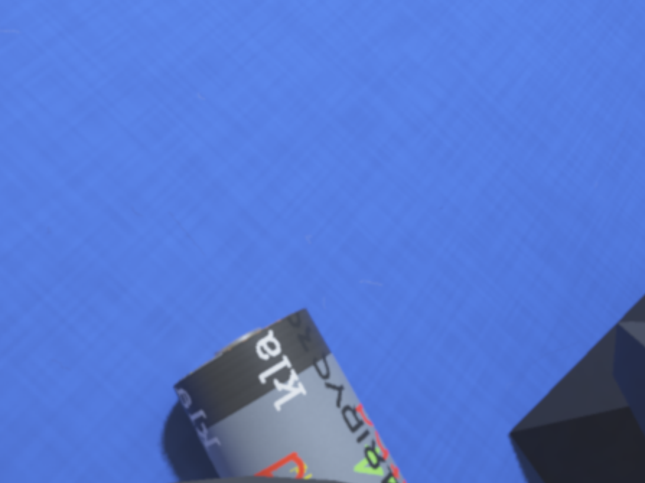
In the wrist camera image, what side-to-side and up-down translation aligns the tool tip with the box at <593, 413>? Use cm. Answer in a sentence.
Answer: Lining up the fingers on the box means moving them 6.5 centimeters right and 3.8 centimeters down.
The battery: nearer than 1.5 centimeters to the end effector's fingertips? Answer yes or no.
Answer: no
Relative to my gripper, is the surface at <237, 404> on the left or the right? Answer in a sentence.
Answer: To bring the tool in line with the surface at <237, 404>, nudge it left.
how much do i slide the jaws over and up or down so they're lined up on the surface at <388, 123>
Use cm. Answer in a sentence.
Answer: In the plane perpendicular to the gripper's axis, the tool must move to align with the surface at <388, 123> by 2.3 centimeters right and 1.3 centimeters up.
I want to point straight at the surface at <237, 404>. In my camera view, up or down? Answer in a sentence.
Answer: Going by the hand-eye camera, the hand must shift toward the surface at <237, 404> down.
